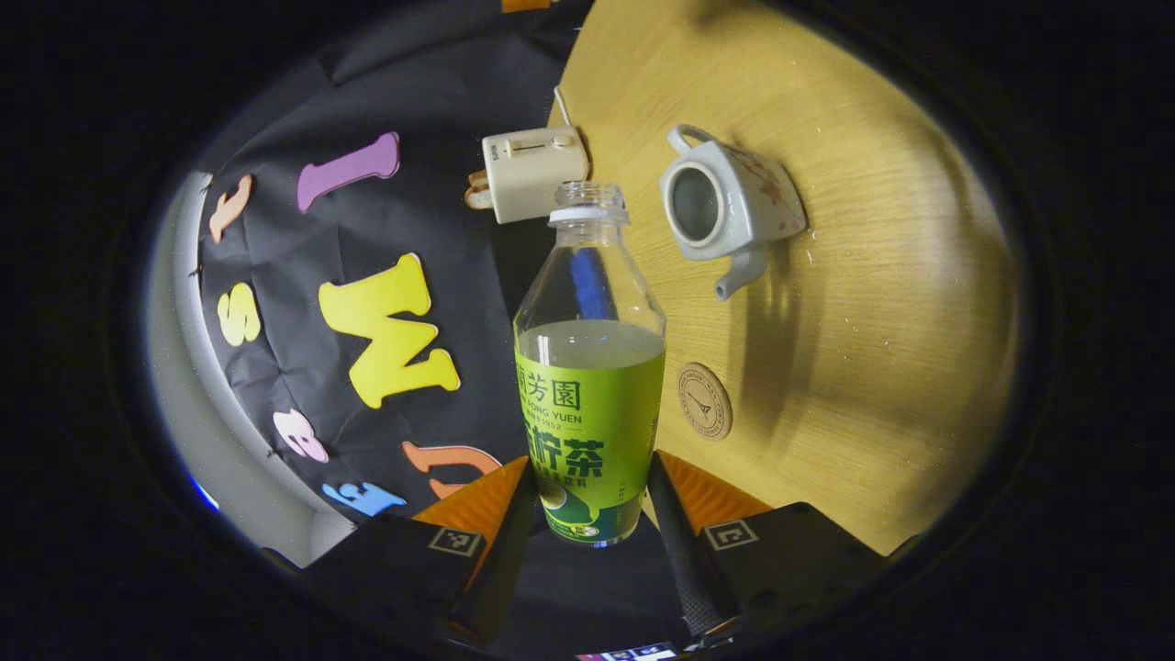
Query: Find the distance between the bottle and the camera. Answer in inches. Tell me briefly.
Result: Somewhere near 3.6 inches.
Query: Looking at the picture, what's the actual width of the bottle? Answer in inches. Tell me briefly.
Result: Best guess: 2.1 inches.
